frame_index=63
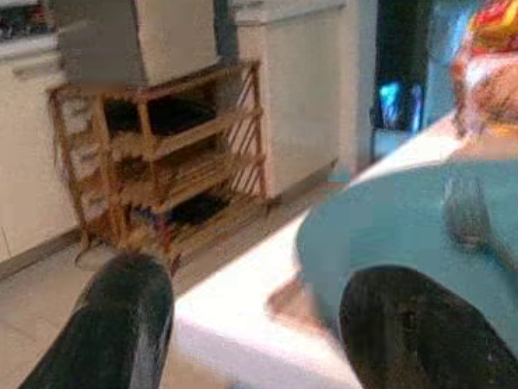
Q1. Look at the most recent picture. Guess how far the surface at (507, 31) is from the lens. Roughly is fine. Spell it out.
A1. forty-eight centimetres

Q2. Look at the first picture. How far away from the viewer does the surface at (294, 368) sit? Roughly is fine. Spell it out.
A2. twenty-four centimetres

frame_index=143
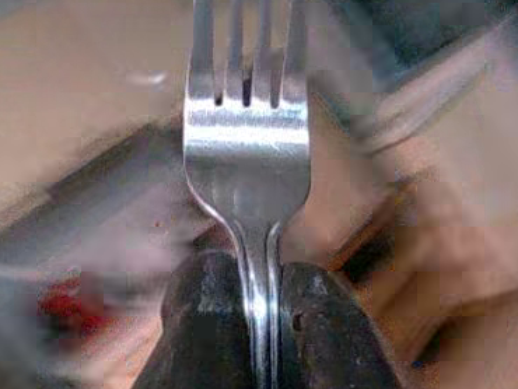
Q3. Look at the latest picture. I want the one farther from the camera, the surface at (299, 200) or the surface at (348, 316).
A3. the surface at (299, 200)

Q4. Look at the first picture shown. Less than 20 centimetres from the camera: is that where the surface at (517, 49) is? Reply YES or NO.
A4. NO

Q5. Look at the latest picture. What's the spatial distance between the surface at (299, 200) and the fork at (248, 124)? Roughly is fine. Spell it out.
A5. two centimetres

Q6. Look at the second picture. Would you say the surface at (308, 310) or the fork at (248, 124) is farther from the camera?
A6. the fork at (248, 124)

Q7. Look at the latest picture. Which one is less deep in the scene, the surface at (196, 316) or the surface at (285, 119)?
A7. the surface at (196, 316)

